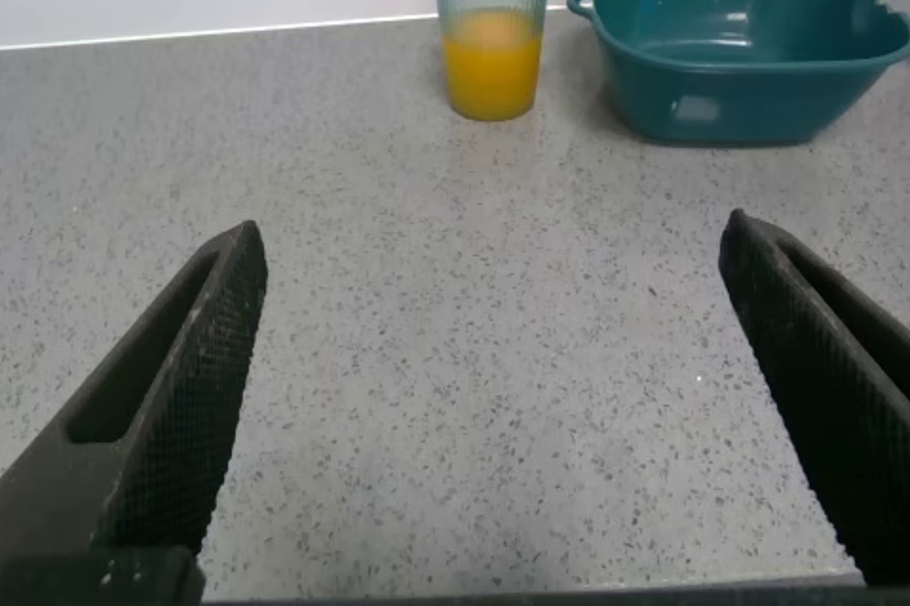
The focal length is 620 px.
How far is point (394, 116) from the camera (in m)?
0.51
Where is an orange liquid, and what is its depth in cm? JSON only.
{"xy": [491, 44], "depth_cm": 43.9}
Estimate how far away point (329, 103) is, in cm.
52.7
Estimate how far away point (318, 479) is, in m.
0.28
